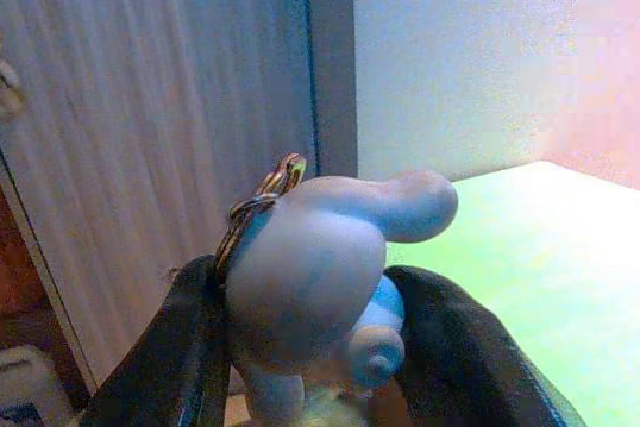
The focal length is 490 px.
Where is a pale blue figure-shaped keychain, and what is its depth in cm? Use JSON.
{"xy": [311, 296], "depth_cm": 7.7}
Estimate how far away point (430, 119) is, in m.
0.760
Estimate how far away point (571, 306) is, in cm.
50.5
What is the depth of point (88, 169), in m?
0.781
